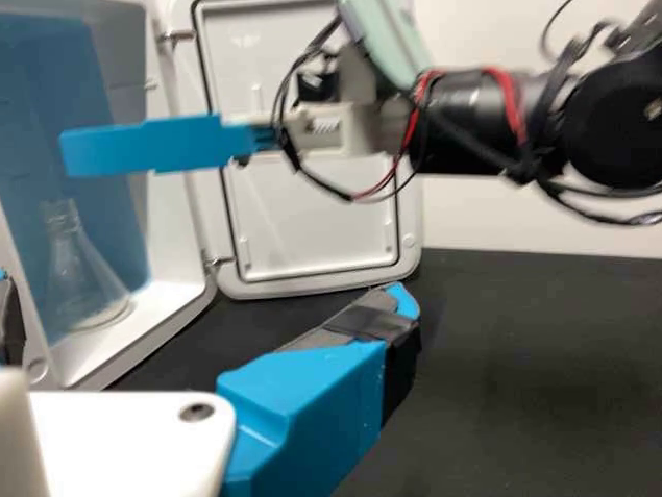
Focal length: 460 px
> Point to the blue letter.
I can't see the blue letter here.
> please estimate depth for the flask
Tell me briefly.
The z-distance from the camera to the flask is 0.514 m.
